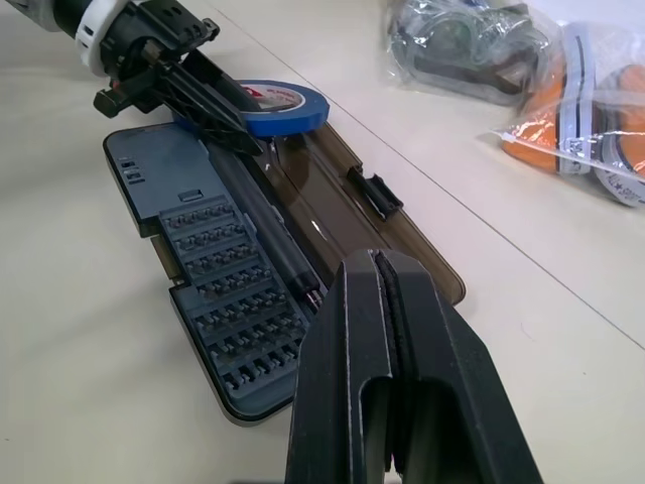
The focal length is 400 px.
Q1. Guess how far the spot at pixel (392, 133) is from the lens. Measure in centimeters.
A1. 38.8 cm

Q2. For this image, determine the depth of the spot at pixel (224, 160). Measure in centimeters.
A2. 26.2 cm

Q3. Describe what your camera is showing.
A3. An open screwdriver bit case lies on a pale surface with a roll of blue tape resting on it, another gripper reaching in from the upper left, clear plastic bags of items at the upper right, and dark gripper fingers in the foreground.

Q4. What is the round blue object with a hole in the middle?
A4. A roll of tape

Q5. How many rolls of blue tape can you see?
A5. There is one roll of blue tape.

Q6. Can you tell if the open screwdriver bit case at (231, 323) is closer to the camera than the spot at pixel (248, 187)? Return a boolean.
A6. true

